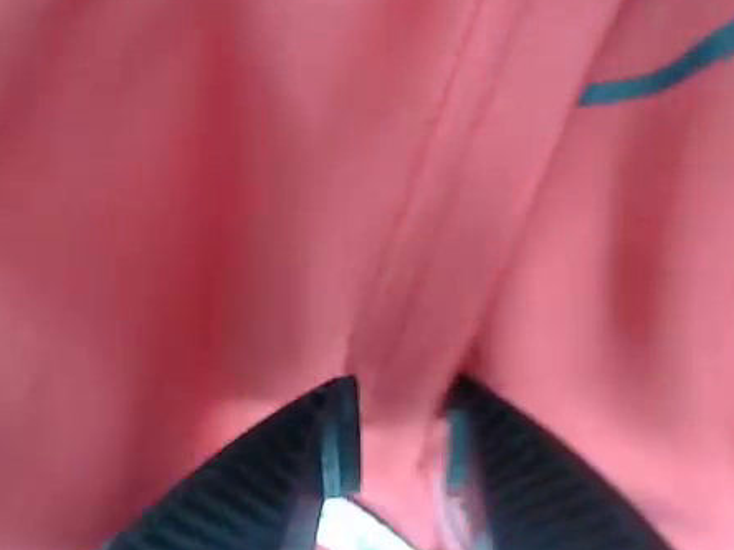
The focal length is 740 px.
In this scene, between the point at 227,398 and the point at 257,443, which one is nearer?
the point at 257,443

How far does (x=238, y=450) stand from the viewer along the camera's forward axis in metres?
0.11

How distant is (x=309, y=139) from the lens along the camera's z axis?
0.12m

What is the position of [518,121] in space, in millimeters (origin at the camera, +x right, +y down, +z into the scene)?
(24, -24, 116)

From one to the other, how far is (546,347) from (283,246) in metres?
0.05

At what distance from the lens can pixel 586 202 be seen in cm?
11.6

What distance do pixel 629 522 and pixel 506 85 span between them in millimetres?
66

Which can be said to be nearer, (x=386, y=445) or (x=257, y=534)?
(x=257, y=534)

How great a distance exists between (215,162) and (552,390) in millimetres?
67

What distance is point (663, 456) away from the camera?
0.12 m

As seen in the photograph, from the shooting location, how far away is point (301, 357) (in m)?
0.13

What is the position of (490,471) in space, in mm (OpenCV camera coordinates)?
(17, 27, 101)

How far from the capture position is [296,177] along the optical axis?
122 mm

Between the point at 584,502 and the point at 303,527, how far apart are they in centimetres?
3.9

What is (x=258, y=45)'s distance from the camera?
11.7cm

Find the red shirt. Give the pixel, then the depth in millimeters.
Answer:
(209, 167), 123 millimeters

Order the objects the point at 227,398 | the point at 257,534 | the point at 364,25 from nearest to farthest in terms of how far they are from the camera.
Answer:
the point at 257,534 < the point at 364,25 < the point at 227,398

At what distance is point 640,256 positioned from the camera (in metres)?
0.12
